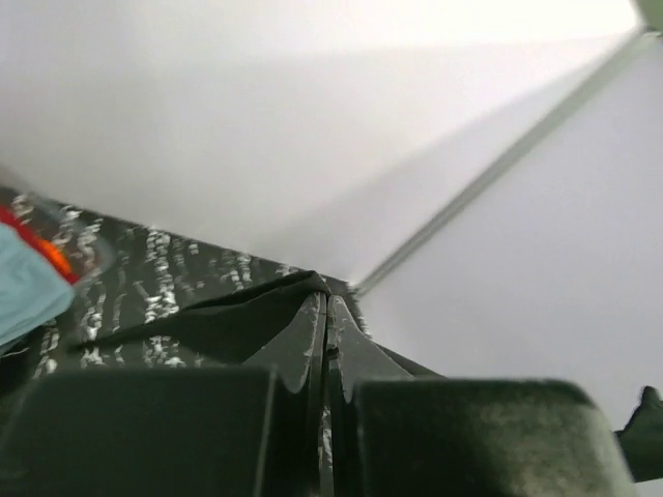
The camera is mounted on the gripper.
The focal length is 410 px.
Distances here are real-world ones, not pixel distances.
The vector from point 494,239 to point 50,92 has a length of 95.3 centimeters.
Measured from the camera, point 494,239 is 101.3 centimeters away.
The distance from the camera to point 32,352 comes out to 55.7 centimeters.
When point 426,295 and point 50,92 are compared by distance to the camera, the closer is point 50,92.
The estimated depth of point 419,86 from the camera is 79.2 centimeters.
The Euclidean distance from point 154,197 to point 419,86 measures 57.0 centimeters.
